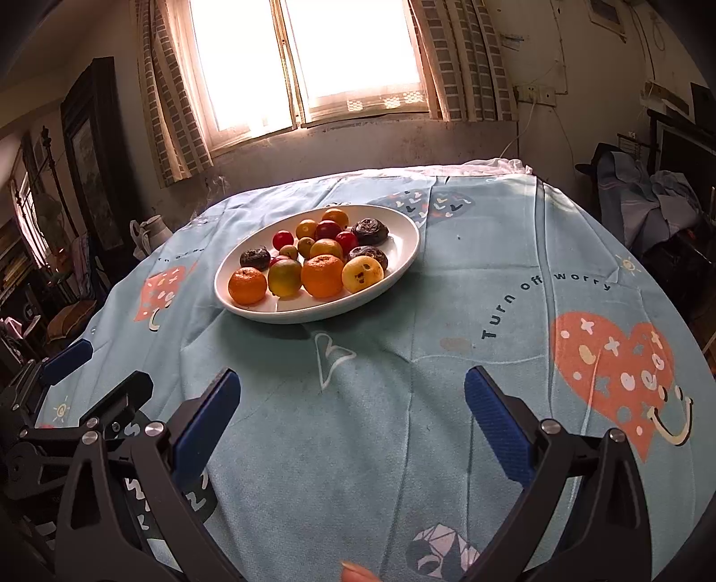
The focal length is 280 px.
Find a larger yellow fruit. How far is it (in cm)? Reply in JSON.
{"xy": [364, 271], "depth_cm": 24.9}
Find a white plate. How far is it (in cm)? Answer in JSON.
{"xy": [319, 310], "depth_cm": 22.5}
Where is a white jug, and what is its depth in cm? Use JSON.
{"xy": [152, 233], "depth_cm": 90.1}
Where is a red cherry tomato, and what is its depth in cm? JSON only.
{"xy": [282, 237], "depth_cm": 37.8}
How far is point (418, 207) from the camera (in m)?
0.391
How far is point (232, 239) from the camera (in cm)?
46.3
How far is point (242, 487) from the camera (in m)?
0.144
